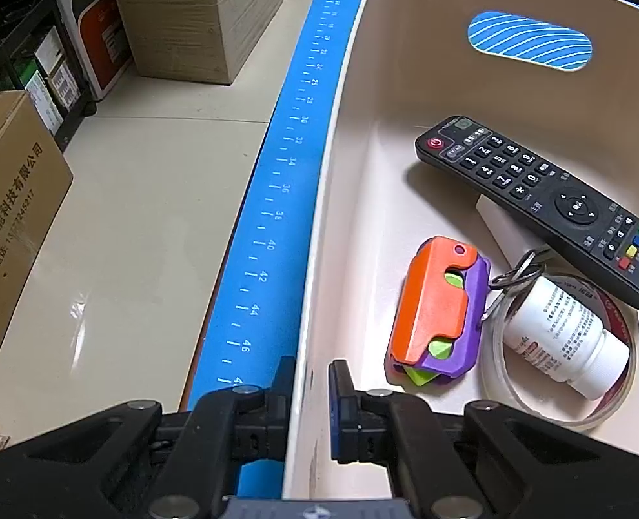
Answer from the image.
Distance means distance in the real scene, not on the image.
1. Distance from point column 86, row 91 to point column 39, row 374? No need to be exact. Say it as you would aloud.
sixty-one centimetres
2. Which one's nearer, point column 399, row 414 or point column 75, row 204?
point column 399, row 414
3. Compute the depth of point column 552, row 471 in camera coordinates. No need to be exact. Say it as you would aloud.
six centimetres
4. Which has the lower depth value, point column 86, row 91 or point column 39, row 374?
point column 39, row 374
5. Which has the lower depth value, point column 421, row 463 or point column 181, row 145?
point column 421, row 463
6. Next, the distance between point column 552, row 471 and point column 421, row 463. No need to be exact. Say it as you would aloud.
two centimetres
